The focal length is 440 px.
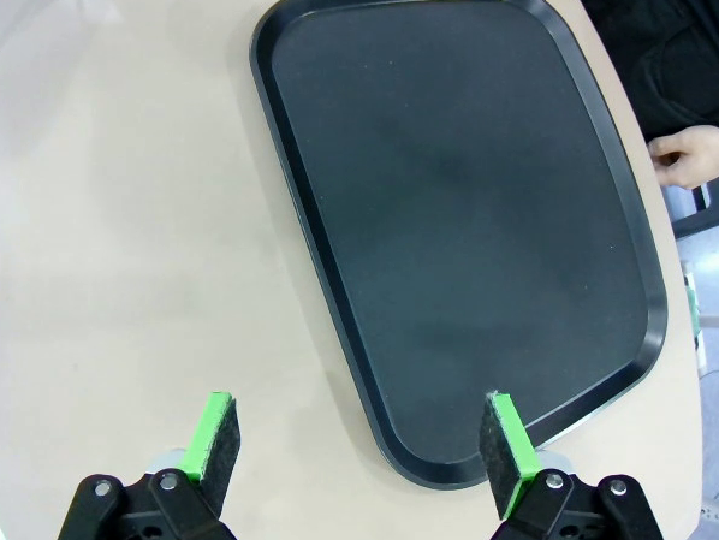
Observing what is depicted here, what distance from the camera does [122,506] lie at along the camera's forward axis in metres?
0.075

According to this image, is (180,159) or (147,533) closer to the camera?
(147,533)

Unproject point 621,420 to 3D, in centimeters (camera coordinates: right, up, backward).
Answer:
(21.6, -12.3, -29.8)

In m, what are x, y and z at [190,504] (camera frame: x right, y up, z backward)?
(-0.035, -0.049, -0.076)

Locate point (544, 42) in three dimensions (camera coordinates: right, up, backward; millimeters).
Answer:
(154, 191, -306)

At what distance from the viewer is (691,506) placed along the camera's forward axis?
0.319 m

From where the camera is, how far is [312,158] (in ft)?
0.834

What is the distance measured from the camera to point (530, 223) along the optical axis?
285mm

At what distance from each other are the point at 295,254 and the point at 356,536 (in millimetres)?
184

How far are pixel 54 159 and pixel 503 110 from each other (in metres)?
0.308

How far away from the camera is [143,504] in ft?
0.259

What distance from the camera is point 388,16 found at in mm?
276

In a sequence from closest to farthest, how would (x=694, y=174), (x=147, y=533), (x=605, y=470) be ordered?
(x=147, y=533) → (x=605, y=470) → (x=694, y=174)

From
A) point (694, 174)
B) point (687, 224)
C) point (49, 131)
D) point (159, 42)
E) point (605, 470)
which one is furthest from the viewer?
point (687, 224)

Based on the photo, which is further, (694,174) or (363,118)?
(694,174)

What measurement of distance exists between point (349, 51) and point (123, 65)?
6.01 inches

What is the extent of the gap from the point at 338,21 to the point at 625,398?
36.5cm

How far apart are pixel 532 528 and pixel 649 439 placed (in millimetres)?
336

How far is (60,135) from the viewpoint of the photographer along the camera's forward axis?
0.731 feet

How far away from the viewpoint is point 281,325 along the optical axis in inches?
9.67

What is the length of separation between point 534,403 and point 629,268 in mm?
139

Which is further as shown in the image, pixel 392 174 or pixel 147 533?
pixel 392 174

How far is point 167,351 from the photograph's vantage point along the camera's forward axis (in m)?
0.229
